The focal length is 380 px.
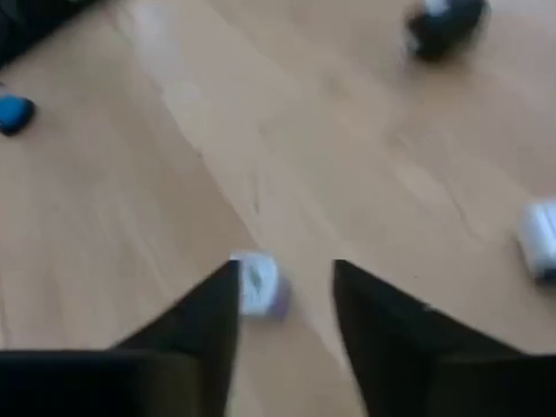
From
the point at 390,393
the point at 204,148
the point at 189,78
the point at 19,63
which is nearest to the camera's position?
the point at 390,393

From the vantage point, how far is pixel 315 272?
0.223m

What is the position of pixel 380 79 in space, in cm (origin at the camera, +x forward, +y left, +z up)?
(27.7, -7.3, 9.3)

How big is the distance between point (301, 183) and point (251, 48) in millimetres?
150

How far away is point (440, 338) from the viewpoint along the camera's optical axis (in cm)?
6.4

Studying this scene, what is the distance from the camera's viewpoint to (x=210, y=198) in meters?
0.266

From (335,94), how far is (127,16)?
27.8 cm

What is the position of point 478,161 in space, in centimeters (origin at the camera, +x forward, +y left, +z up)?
(23.0, -11.8, 2.8)

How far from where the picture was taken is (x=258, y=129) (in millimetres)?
284

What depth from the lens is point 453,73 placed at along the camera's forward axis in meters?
0.263

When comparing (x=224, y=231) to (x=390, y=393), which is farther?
(x=224, y=231)

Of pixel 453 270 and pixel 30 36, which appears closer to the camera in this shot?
pixel 453 270

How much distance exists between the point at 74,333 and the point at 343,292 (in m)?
0.220

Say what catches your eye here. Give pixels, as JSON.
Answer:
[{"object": "small pale-lilac cylinder", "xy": [260, 285]}]

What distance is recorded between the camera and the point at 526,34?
0.263m

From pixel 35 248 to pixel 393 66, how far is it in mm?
309

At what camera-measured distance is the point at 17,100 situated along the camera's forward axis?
35.9cm

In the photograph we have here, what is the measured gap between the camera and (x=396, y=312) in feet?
0.243
